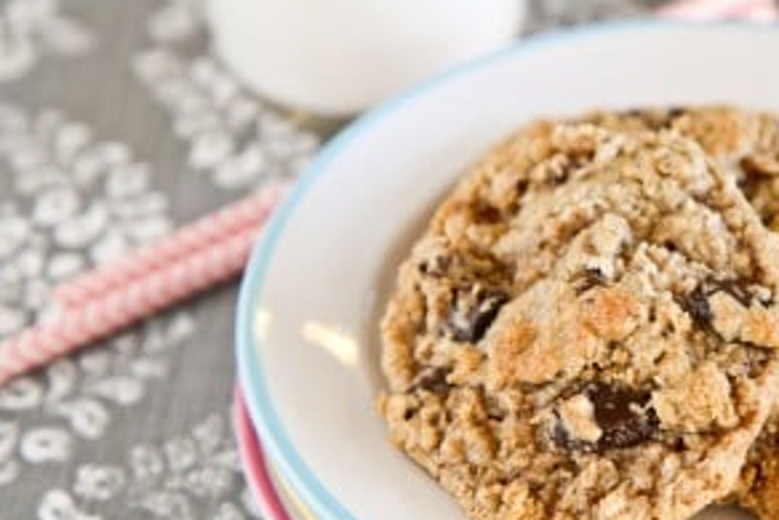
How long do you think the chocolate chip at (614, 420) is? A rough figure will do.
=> approximately 16 mm
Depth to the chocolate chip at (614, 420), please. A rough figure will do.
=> approximately 412 mm
